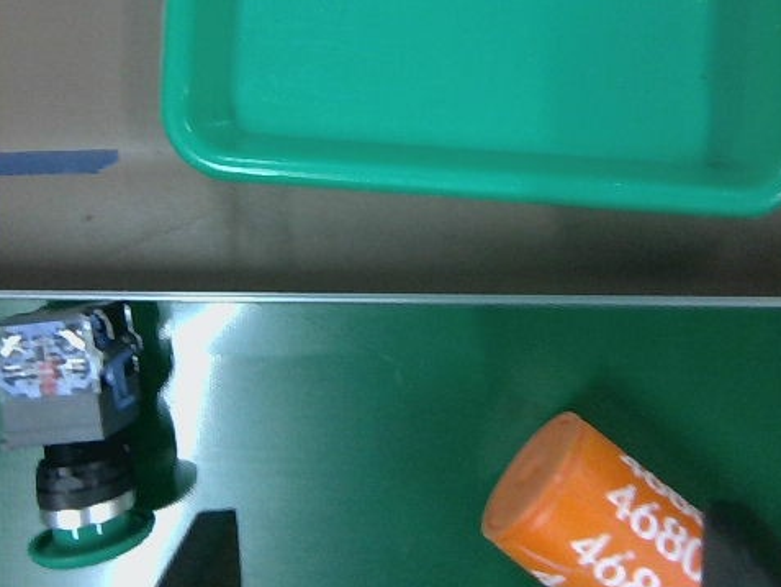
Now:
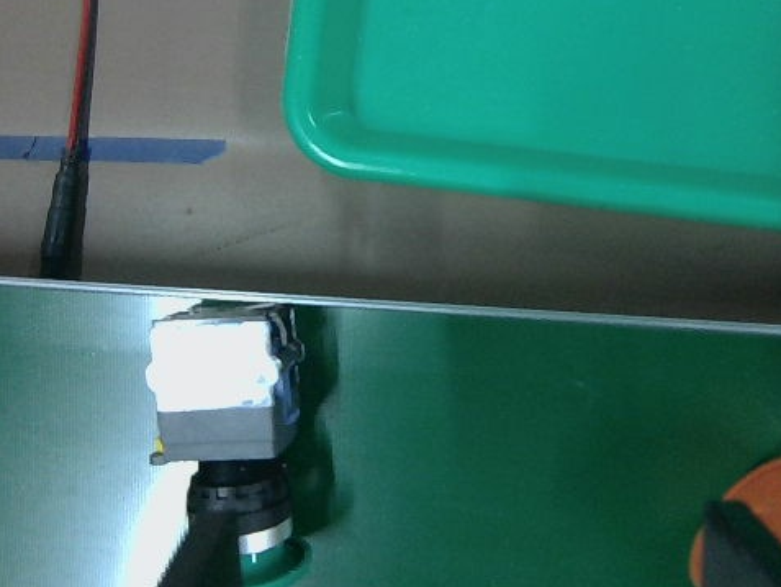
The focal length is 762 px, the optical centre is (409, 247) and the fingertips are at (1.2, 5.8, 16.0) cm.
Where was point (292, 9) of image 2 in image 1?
[164, 22]
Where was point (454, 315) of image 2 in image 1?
[275, 303]
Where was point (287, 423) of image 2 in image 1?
[119, 407]
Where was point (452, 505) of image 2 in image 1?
[279, 474]
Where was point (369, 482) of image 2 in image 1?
[205, 456]
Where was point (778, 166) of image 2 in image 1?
[612, 149]
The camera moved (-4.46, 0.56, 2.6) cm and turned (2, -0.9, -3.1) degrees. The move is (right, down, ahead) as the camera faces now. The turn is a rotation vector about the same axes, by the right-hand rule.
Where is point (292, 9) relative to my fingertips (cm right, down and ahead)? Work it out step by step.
Same point in image 1: (164, 22)
Lens distortion: small
With the camera's turn undone = (164, 22) rotated by (-2, 0.9, 3.1) degrees = (191, 39)
Parallax in x = 191 - 292 = -101 px
Pixels from centre = 191 - 409 = -218 px
Depth = (focal length × move right - pixels from centre × move ahead) / parallax = (762 × (-4.46) - (-218) × 2.6) / (-101) = (-3398.52 - (-566.8)) / (-101) = -2831.72 / (-101) = 28.0 cm
Right of the camera = (x - centre x) × depth / focal length = (292 - 409) × 28.0 / 762 = -4.3 cm
Down from the camera = (y - centre y) × depth / focal length = (9 - 247) × 28.0 / 762 = -8.7 cm
Offset = (right, down, depth) - fingertips = (-4.3, -8.7, 28.0) - (1.2, 5.8, 16.0) = (-5.5, -14.5, 12.0) cm
If I closed now, would that point be between the fingertips? no
